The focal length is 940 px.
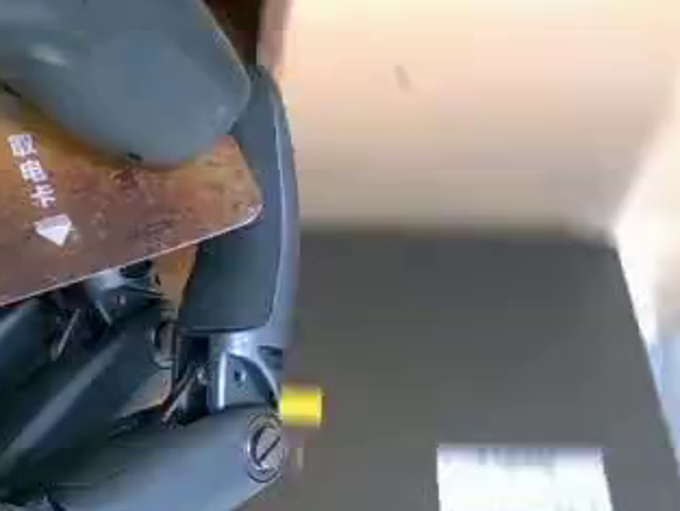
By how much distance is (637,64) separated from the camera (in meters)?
0.345

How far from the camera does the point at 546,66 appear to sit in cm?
34.5

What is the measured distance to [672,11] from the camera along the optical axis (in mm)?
315

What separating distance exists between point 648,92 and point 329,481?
19.2 cm

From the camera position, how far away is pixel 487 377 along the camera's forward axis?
1.375 ft

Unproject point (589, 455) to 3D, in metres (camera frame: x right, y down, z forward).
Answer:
(0.099, 0.081, 0.397)

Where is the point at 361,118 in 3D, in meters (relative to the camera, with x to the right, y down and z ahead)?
(0.007, -0.054, 0.378)

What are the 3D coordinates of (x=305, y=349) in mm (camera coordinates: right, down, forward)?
(-17, 42, 422)

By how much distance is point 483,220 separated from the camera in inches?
18.54

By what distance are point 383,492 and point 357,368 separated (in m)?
0.060

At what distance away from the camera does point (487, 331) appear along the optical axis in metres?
0.437

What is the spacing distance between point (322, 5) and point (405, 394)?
7.06 inches

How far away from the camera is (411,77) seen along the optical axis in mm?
348

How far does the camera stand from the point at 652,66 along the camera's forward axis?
348 mm

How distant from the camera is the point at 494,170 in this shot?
421 mm
